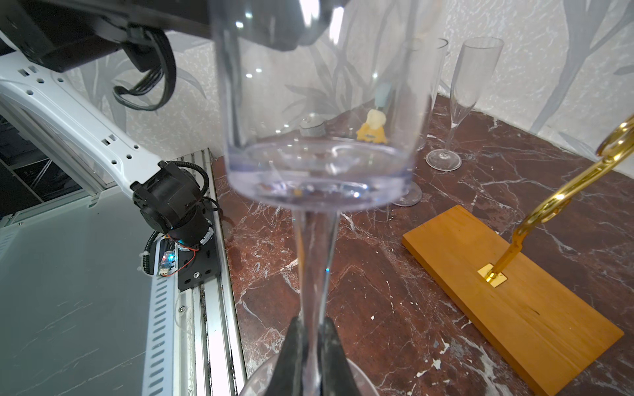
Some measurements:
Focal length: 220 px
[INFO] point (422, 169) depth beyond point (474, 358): 21 centimeters.
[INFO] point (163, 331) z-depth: 34 centimeters.
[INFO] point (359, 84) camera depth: 11 centimeters.
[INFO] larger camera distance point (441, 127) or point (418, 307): Point (441, 127).
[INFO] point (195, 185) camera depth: 36 centimeters.
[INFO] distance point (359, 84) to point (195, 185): 33 centimeters.
